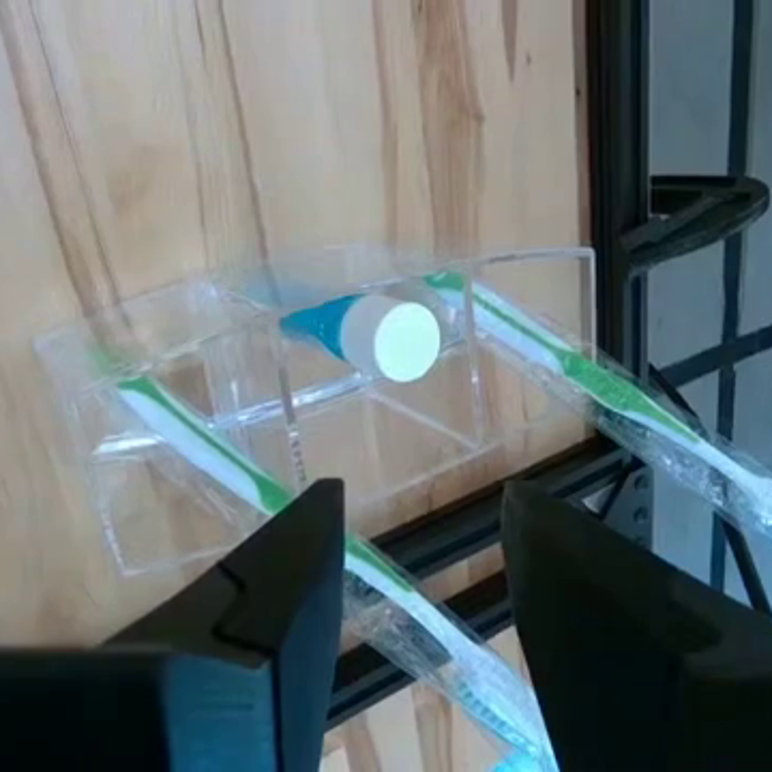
the white cap located at x=389, y=333 relative to the jaws, all three axes please
Give it in millimeters. Answer in a sentence. Move 2 millimetres to the left, 2 millimetres up and 90 millimetres forward.
